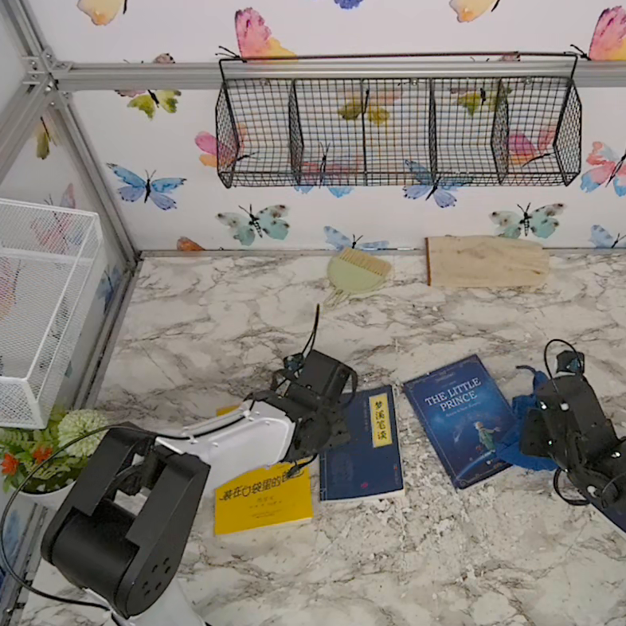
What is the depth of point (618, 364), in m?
1.064
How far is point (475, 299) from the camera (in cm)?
116.3
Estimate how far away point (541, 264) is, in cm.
120.7
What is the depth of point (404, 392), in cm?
102.0
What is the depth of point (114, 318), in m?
1.195
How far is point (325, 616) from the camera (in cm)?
80.9
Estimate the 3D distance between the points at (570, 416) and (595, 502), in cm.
9.5
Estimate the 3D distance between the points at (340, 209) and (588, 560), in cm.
75.4
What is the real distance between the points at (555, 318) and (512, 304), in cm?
8.4
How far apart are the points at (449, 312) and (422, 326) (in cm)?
6.3
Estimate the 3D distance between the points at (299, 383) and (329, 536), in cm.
26.5
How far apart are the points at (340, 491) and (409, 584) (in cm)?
16.6
